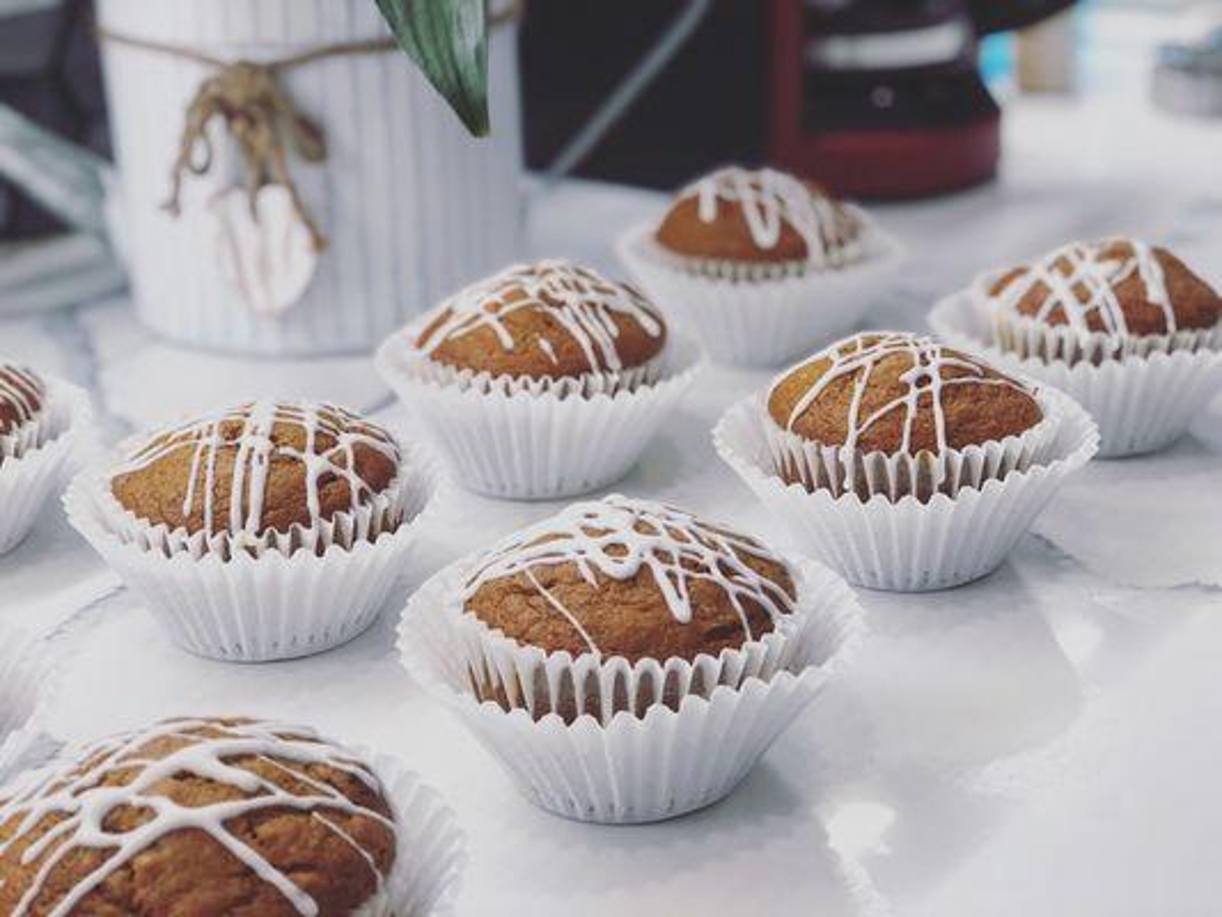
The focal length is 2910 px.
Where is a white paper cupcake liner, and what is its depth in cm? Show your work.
Position in the image: (606, 730)
Edges: (432, 693), (817, 693)
Size in pixels = 817 - 432 = 385 px
Actual size ≈ 7.0 cm
Depth = focal length × actual size / size in pixels = 2910 × 7.0 / 385 = 52.9 cm
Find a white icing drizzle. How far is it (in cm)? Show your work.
Position in the image: (636, 551)
Edges: (489, 551), (782, 565)
Size in pixels = √((782 - 489)² + (565 - 551)²) = 293 px
Actual size ≈ 5.5 cm
Depth = focal length × actual size / size in pixels = 2910 × 5.5 / 293 = 54.6 cm
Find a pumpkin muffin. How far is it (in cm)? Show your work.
Position in the image: (631, 585)
Edges: (468, 581), (794, 590)
Size in pixels = √((794 - 468)² + (590 - 581)²) = 326 px
Actual size ≈ 6.0 cm
Depth = focal length × actual size / size in pixels = 2910 × 6.0 / 326 = 53.6 cm
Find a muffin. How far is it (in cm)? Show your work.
Position in the image: (629, 656)
Edges: (404, 661), (854, 643)
Size in pixels = √((854 - 404)² + (661 - 643)²) = 450 px
Actual size ≈ 8.2 cm
Depth = focal length × actual size / size in pixels = 2910 × 8.2 / 450 = 53.0 cm
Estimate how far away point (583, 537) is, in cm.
54.4
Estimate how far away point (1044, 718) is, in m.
0.558
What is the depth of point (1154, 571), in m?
0.616
